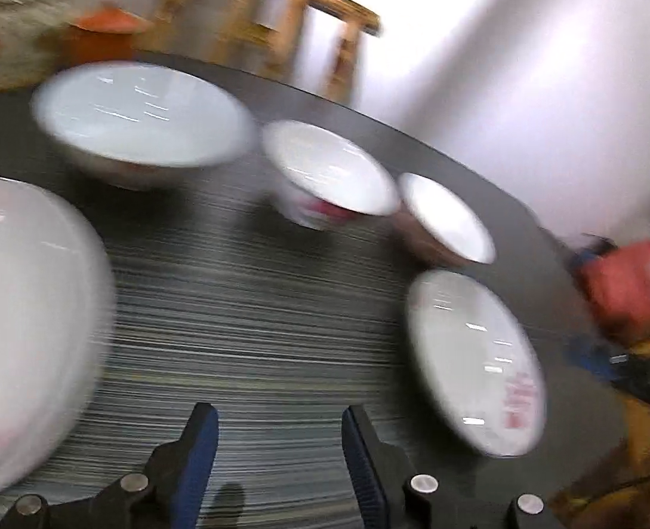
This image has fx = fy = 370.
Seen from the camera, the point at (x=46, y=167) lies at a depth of 21.4 centimeters.
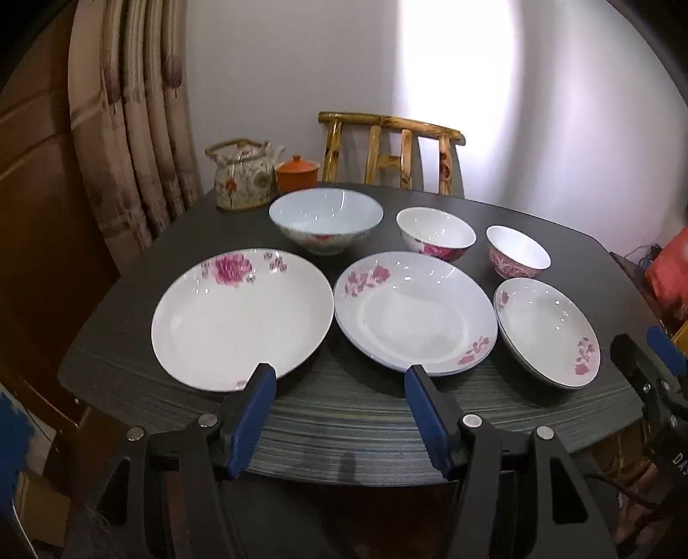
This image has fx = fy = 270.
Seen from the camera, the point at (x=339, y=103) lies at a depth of 61.6 centimeters.
